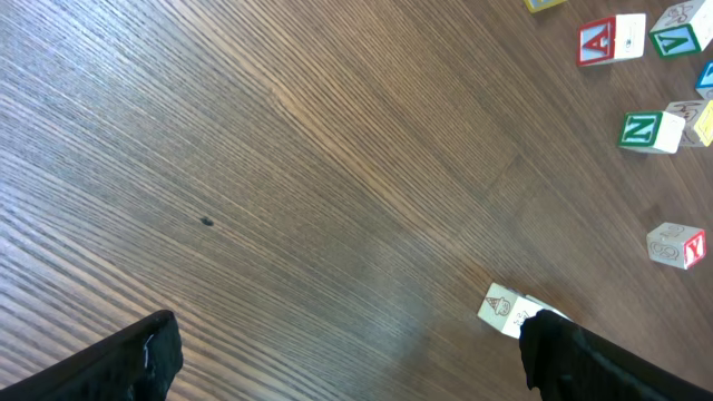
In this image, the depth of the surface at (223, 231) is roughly 0.21 meters.
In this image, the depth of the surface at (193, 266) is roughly 0.21 meters.
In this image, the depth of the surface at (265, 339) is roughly 0.23 meters.
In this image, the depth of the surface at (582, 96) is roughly 0.29 meters.
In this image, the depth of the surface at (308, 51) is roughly 0.21 meters.
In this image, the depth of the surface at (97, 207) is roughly 0.19 meters.
